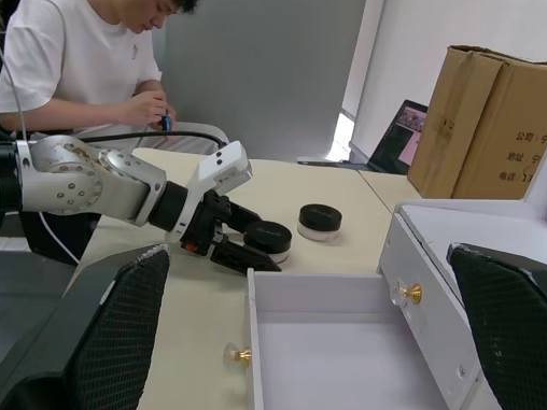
farther from camera (the open drawer @ x=342, y=384 vs the surface at x=227, y=215):
the surface at x=227, y=215
the surface at x=180, y=249 observed depth:
45.5 centimetres
the white shirt @ x=92, y=54 depth value:
101.5 centimetres
the surface at x=529, y=353 depth estimate:
7.3 centimetres
foreground pick, the surface at x=71, y=334 vs the surface at x=6, y=124:
the surface at x=71, y=334
